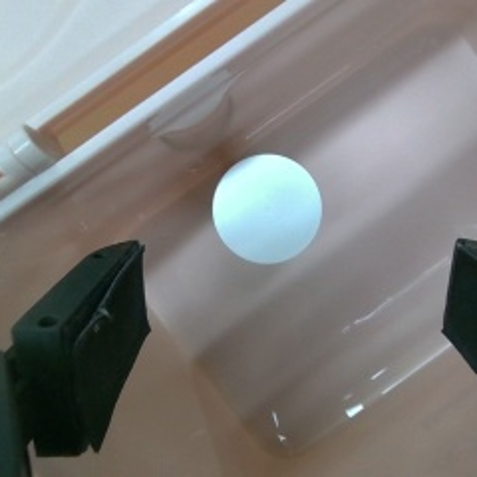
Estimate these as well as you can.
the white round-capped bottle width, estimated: 40 mm
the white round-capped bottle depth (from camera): 156 mm
